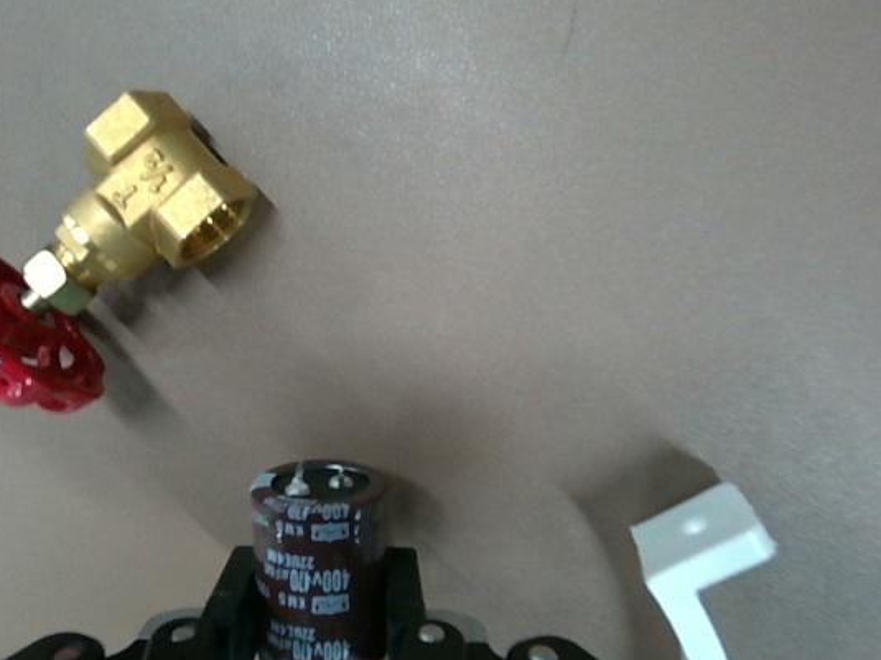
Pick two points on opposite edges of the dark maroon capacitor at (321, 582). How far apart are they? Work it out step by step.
Real span ≈ 2.7 cm
Endpoints: (257, 582), (382, 582)
Apparent span = 382 - 257 = 125 px
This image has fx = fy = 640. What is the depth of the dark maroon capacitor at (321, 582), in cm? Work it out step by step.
Depth = focal length × real span / apparent span = 640 × 2.7 / 125 = 13.8 cm
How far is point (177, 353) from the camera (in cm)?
17.4
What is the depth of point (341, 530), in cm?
13.2
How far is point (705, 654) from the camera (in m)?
0.131
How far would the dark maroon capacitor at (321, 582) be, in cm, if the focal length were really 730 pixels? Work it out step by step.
Depth = focal length × real span / apparent span = 730 × 2.7 / 125 = 15.8 cm
